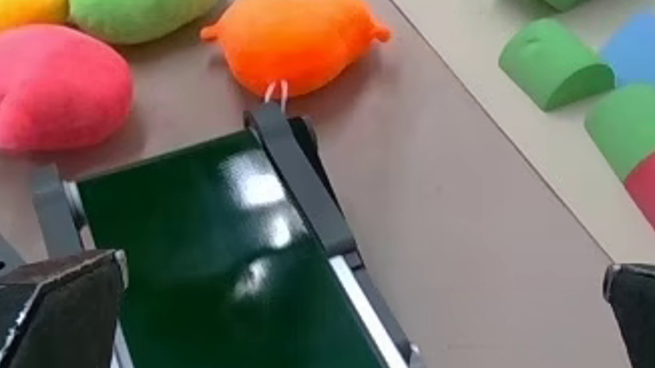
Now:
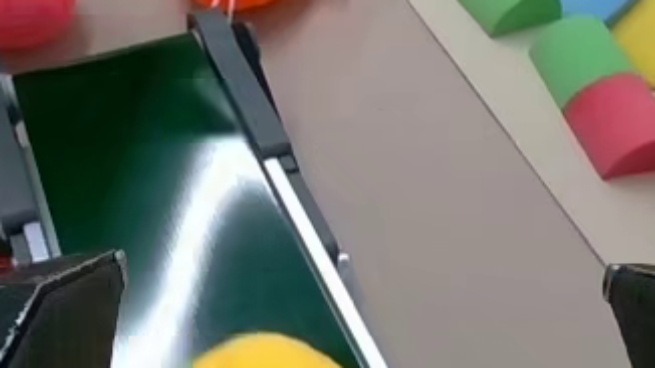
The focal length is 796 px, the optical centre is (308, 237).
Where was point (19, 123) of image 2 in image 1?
[84, 228]
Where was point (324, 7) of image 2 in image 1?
[375, 90]
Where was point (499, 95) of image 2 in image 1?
[557, 170]
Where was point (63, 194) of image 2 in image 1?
[131, 301]
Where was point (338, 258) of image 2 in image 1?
[411, 357]
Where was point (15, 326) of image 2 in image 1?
on the gripper
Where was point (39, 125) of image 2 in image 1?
[103, 228]
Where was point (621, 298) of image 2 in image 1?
on the gripper
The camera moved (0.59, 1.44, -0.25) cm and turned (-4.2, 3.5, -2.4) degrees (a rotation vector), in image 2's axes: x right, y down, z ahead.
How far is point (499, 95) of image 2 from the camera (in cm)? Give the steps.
In image 1: (557, 170)
Lens distortion: small
With the camera's turn undone = (557, 170) rotated by (4.2, -3.5, 2.4) degrees = (510, 122)
Shift in y = 122 - 95 = 27 px
Pixels from centre = 122 - 237 = -115 px
Depth = (focal length * move down - pixels from centre * move ahead) / shift = (796 * 1.44 - (-115) * (-0.25)) / 27 = (1146.24 - 28.75) / 27 = 1117.49 / 27 = 41.4 cm
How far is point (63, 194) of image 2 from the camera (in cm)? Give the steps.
In image 1: (131, 301)
Lens distortion: small
With the camera's turn undone = (131, 301) rotated by (4.2, -3.5, 2.4) degrees = (78, 234)
Shift in y = 234 - 194 = 40 px
Pixels from centre = 234 - 237 = -3 px
Depth = (focal length * move down - pixels from centre * move ahead) / shift = (796 * 1.44 - (-3) * (-0.25)) / 40 = (1146.24 - 0.75) / 40 = 1145.49 / 40 = 28.6 cm
